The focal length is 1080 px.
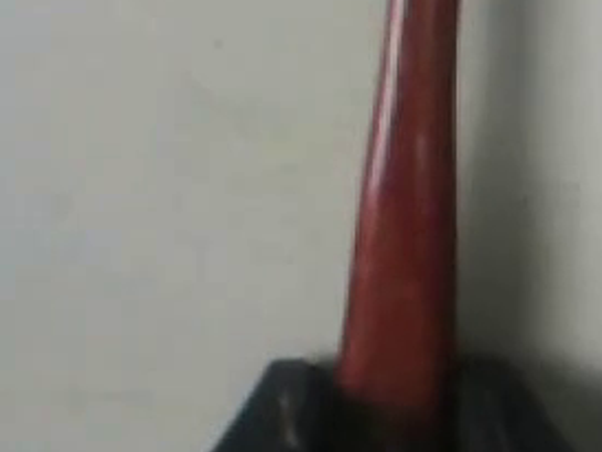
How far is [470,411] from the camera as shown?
10.3 centimetres

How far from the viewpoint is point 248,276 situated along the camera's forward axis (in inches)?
5.05

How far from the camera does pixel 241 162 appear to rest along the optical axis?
12.6 cm

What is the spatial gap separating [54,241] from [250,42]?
0.033 m

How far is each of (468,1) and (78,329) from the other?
0.059 m

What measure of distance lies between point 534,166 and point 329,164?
0.024 metres

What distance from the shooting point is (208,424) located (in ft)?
0.435

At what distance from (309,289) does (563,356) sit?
0.031 metres

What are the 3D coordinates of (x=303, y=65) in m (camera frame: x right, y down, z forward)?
(0.000, -0.018, 0.123)

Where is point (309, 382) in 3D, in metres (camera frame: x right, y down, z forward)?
(0.001, 0.015, 0.110)

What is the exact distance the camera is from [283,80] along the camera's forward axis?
123 millimetres

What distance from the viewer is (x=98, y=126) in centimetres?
12.6

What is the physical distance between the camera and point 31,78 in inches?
4.96

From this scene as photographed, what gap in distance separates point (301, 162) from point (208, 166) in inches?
0.42

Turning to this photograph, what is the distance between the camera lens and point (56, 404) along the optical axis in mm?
134

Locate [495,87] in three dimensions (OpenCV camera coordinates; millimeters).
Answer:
(22, -16, 121)

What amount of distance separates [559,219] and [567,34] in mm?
21

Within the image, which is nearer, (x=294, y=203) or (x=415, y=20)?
(x=415, y=20)

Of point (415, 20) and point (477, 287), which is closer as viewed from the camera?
point (415, 20)

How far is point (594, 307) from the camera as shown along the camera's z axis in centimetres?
12.5
